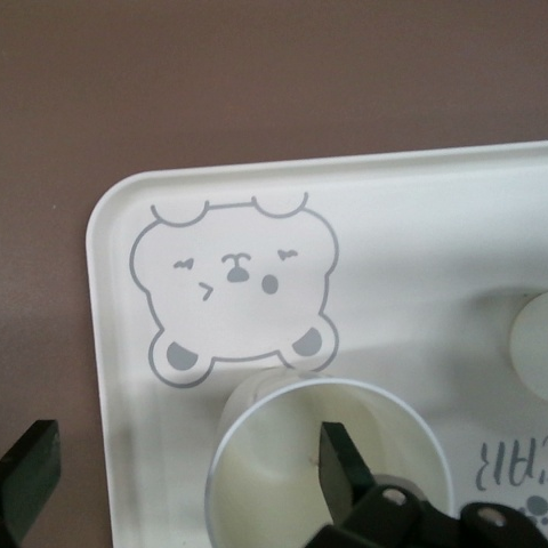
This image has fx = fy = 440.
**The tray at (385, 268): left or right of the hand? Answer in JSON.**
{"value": "right"}

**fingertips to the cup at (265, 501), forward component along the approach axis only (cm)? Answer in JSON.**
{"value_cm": 3.8}

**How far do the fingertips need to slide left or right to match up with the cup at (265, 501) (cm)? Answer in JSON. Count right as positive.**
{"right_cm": 3.3}

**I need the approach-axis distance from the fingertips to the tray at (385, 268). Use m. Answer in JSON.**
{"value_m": 0.066}

